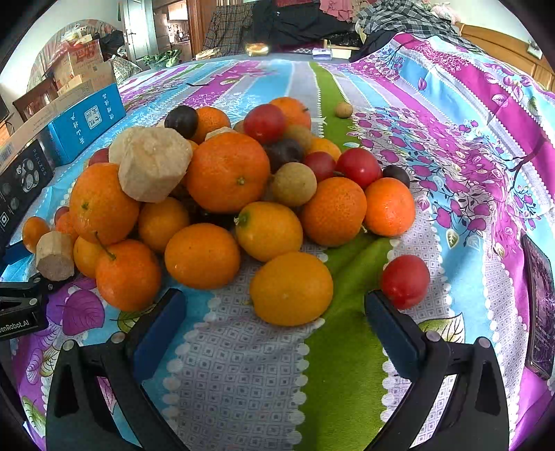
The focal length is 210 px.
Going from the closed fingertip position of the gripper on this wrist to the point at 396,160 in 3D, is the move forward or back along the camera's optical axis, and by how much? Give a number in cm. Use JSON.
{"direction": "forward", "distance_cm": 5.4}

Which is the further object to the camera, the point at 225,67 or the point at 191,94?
the point at 225,67

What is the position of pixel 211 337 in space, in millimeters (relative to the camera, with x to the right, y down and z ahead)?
(-31, 51, 88)

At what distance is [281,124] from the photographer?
0.12m

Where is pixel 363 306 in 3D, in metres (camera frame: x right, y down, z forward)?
(0.044, 0.039, 0.097)

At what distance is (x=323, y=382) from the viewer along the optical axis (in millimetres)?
73

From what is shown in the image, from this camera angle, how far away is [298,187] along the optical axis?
102 mm

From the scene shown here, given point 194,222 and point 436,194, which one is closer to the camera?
point 194,222

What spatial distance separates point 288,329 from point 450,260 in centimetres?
11.8

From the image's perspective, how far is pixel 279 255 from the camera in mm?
101

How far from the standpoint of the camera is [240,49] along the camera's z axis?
76.5 centimetres

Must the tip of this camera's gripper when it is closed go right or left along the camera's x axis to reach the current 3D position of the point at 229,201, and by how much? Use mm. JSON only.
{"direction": "left", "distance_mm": 25}

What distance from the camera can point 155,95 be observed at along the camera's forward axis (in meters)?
0.37

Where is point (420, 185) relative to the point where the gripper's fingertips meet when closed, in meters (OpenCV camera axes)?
(0.129, -0.077, 0.029)

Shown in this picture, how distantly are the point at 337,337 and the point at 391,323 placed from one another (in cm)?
2.7

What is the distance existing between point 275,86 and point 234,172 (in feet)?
1.17

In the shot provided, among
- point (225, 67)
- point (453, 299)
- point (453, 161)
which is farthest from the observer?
point (225, 67)

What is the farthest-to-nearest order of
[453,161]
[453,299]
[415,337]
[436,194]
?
[453,161] → [436,194] → [453,299] → [415,337]

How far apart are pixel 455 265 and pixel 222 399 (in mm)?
155

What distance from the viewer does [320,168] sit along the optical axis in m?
0.12

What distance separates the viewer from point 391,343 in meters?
0.07

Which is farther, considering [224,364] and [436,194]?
[436,194]

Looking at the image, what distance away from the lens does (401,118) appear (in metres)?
0.27

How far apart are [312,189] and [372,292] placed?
0.192ft

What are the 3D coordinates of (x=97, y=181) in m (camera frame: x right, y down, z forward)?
(-0.086, -0.023, 0.073)

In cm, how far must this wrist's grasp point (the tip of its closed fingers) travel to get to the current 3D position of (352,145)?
16.0

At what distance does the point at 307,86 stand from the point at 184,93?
0.25m
